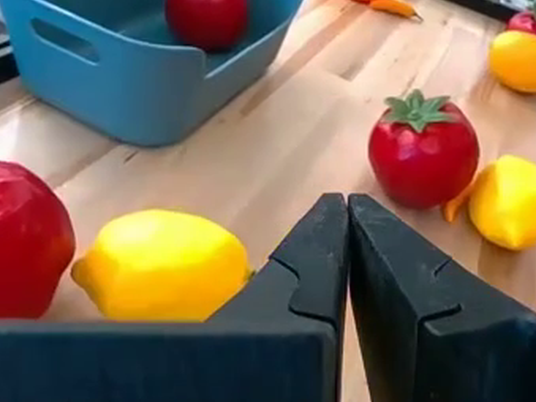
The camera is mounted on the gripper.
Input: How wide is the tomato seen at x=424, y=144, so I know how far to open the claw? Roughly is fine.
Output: roughly 6 centimetres
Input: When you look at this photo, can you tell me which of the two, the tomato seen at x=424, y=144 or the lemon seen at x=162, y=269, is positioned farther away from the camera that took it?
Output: the tomato
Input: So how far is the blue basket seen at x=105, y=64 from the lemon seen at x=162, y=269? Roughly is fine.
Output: roughly 13 centimetres
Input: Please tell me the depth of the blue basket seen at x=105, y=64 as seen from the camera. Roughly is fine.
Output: roughly 27 centimetres
